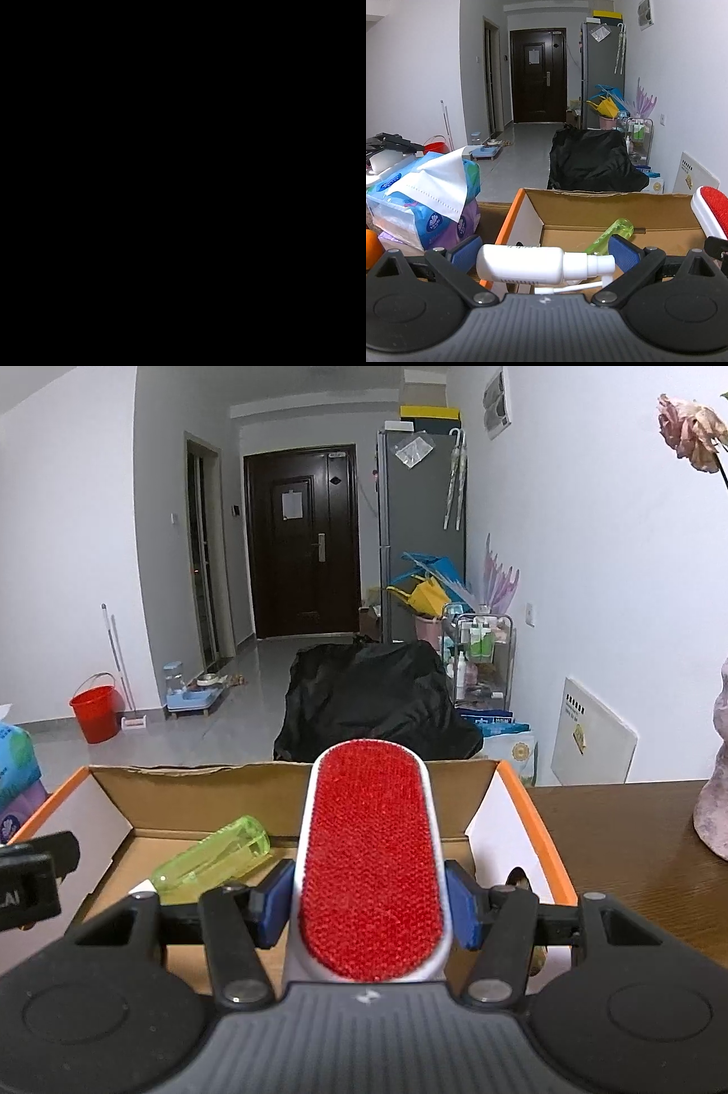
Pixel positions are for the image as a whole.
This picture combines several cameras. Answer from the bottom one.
Along the camera's viewing axis, the green translucent bottle seen at [212, 862] is 0.253 m out.
Looking through the camera, the black bag seen at [375, 702] is about 1.312 m away.
Of the wooden table seen at [649, 842] and pixel [658, 794], nearest the camera position is the wooden table seen at [649, 842].
The distance from the black bag seen at [375, 702] to the green translucent bottle seen at [212, 862] is 1.081 m.
Measured from the camera, the closer of pixel [97, 568] and pixel [466, 623] is pixel [466, 623].
Weighing pixel [423, 685] against pixel [167, 776] for camera distance, the nearer is pixel [167, 776].
The photo places pixel [262, 692] at a depth of 2.869 m.
Pixel [451, 914] is at a depth of 0.111 m.
